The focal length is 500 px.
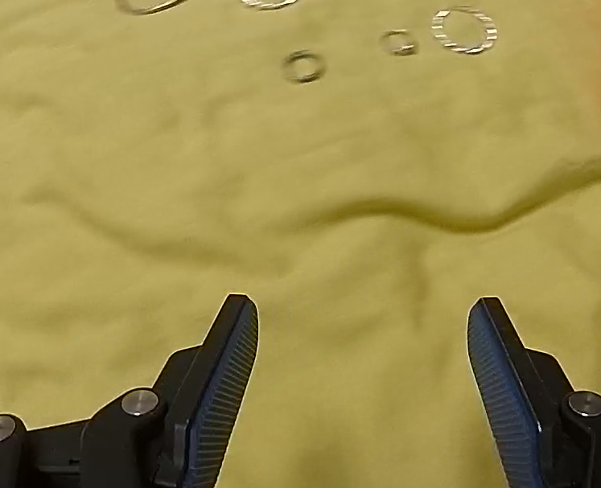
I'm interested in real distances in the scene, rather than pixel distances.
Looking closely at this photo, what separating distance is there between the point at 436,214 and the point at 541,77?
116 millimetres

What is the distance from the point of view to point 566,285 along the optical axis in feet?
0.64

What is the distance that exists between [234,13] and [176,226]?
0.481 feet

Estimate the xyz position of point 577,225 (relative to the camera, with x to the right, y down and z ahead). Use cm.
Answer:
(13.8, -0.6, 22.2)

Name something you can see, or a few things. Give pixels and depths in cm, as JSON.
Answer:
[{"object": "yellow bedspread", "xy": [109, 194], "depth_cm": 24.4}]

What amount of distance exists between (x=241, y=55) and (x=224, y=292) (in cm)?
13.9

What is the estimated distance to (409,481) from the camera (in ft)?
0.59

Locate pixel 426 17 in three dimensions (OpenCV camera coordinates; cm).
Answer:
(7.7, -14.1, 27.9)

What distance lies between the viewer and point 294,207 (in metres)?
0.23

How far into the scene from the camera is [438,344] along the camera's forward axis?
0.20m

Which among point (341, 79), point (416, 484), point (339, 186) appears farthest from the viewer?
point (341, 79)

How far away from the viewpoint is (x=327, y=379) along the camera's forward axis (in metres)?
0.20

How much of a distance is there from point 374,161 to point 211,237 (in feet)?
0.28

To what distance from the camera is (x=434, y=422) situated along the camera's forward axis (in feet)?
0.61

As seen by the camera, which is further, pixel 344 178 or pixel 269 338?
pixel 344 178

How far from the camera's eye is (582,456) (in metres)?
0.06

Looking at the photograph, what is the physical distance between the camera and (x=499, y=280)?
21.2 cm

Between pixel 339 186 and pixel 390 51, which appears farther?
pixel 390 51
